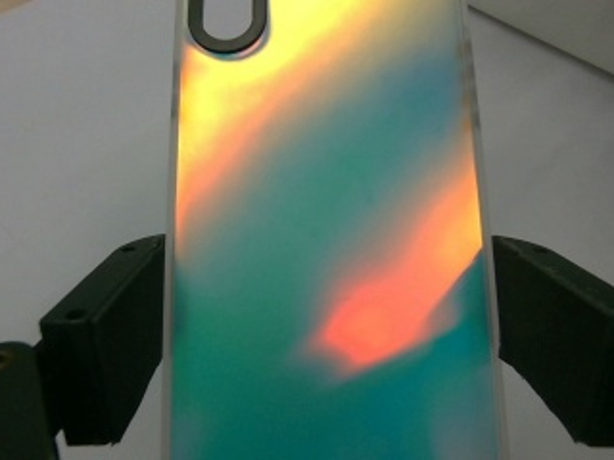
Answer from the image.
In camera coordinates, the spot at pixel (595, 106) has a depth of 24.9 cm.
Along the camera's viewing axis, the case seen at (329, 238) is 8.2 cm out.
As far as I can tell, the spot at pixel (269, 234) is 8.1 cm from the camera.
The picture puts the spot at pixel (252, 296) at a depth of 7.9 cm.
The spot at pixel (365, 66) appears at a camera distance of 8.9 cm.
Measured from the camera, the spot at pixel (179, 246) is 8.0 cm away.
